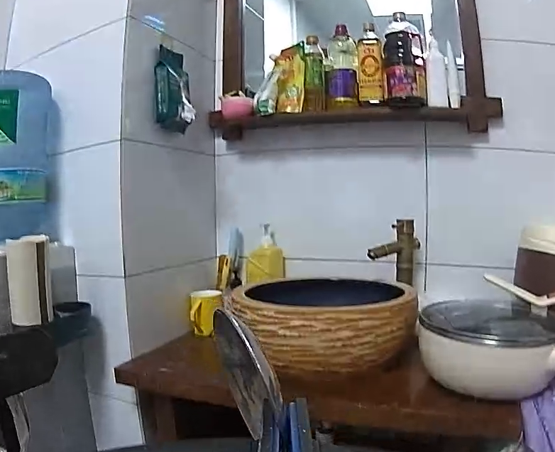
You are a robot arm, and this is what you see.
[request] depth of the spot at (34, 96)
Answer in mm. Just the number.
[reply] 859
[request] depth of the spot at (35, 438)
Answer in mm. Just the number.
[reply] 791
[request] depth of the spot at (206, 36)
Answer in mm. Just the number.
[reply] 1222
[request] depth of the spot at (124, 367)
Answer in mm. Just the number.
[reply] 849
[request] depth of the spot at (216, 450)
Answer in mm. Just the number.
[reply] 520
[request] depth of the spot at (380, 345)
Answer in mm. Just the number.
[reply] 748
